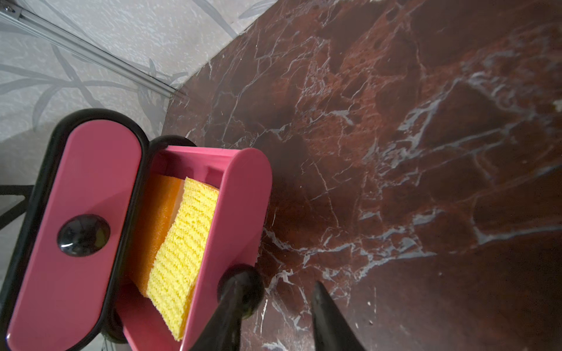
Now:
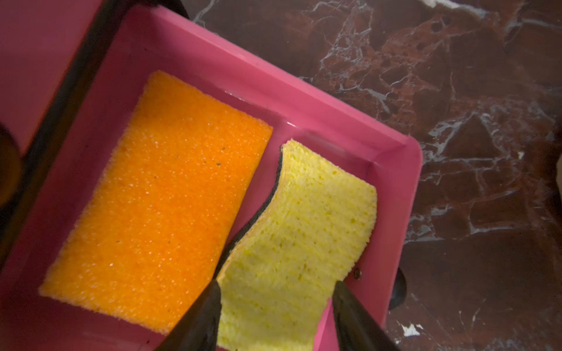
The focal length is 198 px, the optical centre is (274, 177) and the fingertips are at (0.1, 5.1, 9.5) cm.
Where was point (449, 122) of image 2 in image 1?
[422, 107]
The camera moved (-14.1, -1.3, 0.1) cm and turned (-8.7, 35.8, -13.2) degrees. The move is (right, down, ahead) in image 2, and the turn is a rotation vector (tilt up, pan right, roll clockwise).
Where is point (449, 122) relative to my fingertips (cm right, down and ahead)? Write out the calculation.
Match in image 1: (422, 107)
Lens distortion: small
Corrected for the turn = (422, 107) rotated by (8.7, -35.8, 13.2) degrees = (293, 108)
Shift in x = 293 - 449 = -156 px
Pixels from centre = 293 - 274 = 19 px
Depth = (focal length * move right - pixels from centre * move ahead) / shift = (198 * (-14.1) - 19 * 0.1) / (-156) = (-2791.8 - 1.9) / (-156) = -2793.7 / (-156) = 17.9 cm
Right of the camera ≈ 15.9 cm
Down from the camera ≈ -4.6 cm
From the fingertips = (right, down, depth) - fingertips = (15.9, -4.6, 17.9) - (0.1, 5.1, 9.5) = (15.8, -9.7, 8.4) cm
Between the fingers? no
